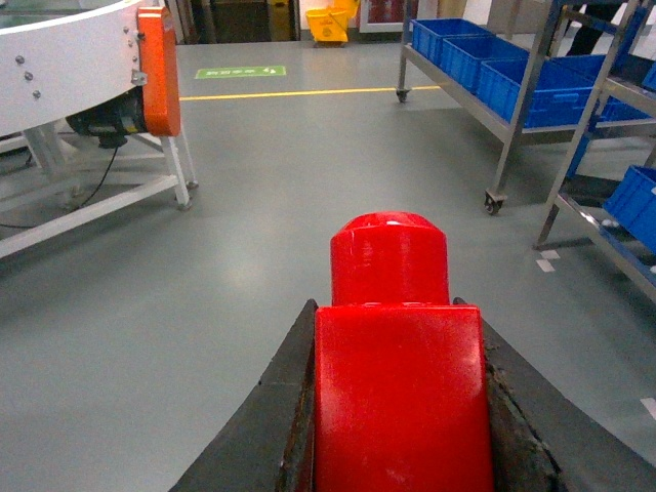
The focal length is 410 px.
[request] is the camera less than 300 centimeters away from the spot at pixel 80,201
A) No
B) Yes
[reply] B) Yes
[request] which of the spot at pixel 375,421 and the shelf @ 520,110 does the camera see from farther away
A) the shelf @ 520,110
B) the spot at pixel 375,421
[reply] A) the shelf @ 520,110
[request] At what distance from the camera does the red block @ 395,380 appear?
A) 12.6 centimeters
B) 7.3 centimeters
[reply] B) 7.3 centimeters
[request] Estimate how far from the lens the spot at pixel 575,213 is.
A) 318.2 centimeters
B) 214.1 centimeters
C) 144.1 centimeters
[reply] C) 144.1 centimeters
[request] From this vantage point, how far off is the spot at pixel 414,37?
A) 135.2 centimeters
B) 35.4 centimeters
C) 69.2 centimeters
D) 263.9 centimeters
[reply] D) 263.9 centimeters
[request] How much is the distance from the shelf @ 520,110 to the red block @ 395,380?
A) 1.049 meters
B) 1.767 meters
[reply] B) 1.767 meters
